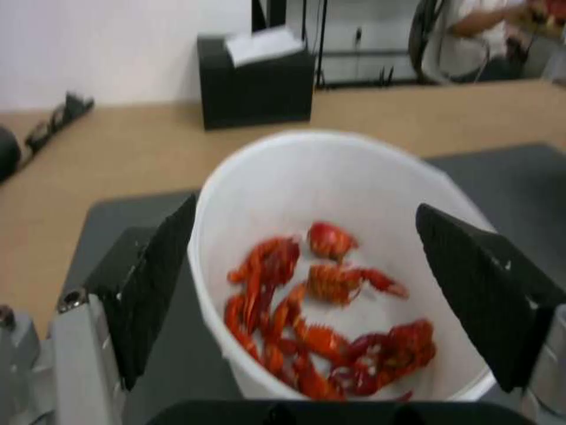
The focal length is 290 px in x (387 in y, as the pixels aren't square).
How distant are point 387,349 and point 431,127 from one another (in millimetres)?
478

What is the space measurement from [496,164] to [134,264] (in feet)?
1.98

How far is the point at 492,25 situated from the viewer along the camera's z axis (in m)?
1.57

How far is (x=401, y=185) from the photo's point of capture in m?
0.29

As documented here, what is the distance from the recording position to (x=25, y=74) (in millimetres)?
508

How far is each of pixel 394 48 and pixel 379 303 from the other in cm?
331.4

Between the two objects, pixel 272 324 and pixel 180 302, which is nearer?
pixel 272 324

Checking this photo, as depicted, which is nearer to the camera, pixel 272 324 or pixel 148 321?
pixel 148 321

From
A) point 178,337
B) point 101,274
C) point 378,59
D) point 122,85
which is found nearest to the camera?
point 101,274

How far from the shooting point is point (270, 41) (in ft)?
1.71

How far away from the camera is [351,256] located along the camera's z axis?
1.020 feet

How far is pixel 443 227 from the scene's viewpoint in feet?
0.34

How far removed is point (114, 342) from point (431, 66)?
7.601 ft

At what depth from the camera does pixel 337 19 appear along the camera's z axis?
9.138ft

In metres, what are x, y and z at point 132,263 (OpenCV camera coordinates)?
(-0.045, 0.011, 0.085)

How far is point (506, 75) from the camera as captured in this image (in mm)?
1644

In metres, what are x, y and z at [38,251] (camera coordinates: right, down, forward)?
(-0.274, 0.032, 0.317)

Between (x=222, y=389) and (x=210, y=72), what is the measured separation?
371mm

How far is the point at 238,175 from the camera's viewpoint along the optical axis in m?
0.28

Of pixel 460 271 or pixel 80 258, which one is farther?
pixel 80 258

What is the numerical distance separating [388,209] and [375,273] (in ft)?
0.18

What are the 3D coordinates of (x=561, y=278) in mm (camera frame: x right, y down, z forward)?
(335, 60, 340)

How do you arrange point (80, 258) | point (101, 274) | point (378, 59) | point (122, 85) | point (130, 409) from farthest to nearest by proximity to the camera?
point (378, 59), point (122, 85), point (80, 258), point (130, 409), point (101, 274)
